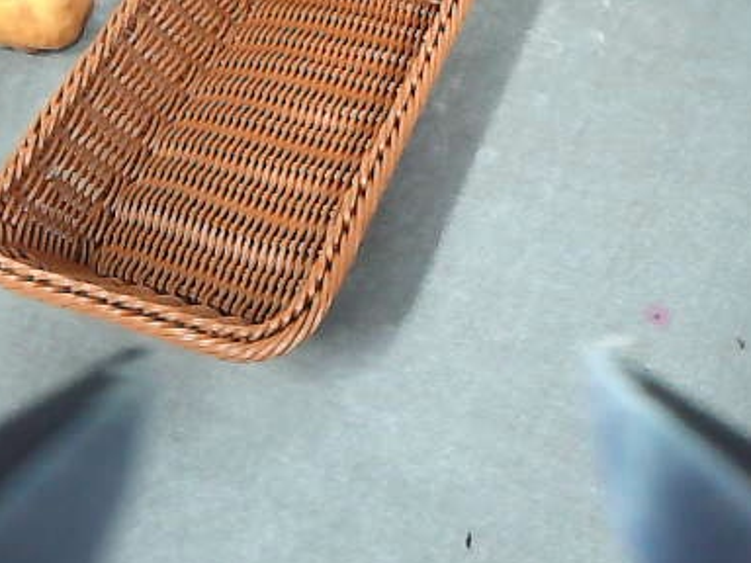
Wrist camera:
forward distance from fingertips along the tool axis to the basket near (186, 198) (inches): 13.1
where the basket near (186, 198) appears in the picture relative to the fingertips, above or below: above
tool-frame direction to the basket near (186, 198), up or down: down
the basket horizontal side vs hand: left
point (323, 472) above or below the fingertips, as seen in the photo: below
